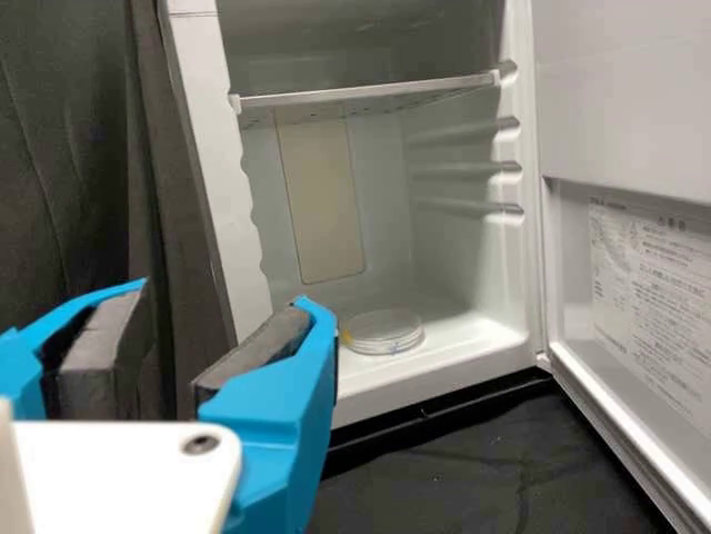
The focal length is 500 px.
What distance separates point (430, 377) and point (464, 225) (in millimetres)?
208

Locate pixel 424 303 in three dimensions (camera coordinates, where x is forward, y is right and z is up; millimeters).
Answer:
(681, 99, -54)

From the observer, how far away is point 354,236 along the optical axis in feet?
2.411

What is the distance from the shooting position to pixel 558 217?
504 millimetres

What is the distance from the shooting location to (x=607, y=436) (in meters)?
0.441

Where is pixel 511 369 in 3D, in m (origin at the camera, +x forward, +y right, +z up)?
(0.540, 0.171, -0.114)

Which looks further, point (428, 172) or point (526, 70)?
point (428, 172)

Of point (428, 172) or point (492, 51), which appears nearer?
point (492, 51)

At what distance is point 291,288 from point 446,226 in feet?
0.769

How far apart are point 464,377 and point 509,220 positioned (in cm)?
17.5

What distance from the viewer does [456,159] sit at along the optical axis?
61.8 cm

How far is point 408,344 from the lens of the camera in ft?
1.854

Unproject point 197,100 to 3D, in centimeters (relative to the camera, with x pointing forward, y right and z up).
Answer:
(40.1, -12.4, 13.0)

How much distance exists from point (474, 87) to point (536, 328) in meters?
0.264

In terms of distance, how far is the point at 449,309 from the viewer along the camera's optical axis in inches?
25.53

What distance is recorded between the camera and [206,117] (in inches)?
15.93

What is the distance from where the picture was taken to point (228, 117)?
41.2 centimetres

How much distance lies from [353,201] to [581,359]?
1.207 ft

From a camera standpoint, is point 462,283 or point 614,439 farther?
point 462,283

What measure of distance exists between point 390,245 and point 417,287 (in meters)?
0.075

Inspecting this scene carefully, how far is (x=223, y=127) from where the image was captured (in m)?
0.411
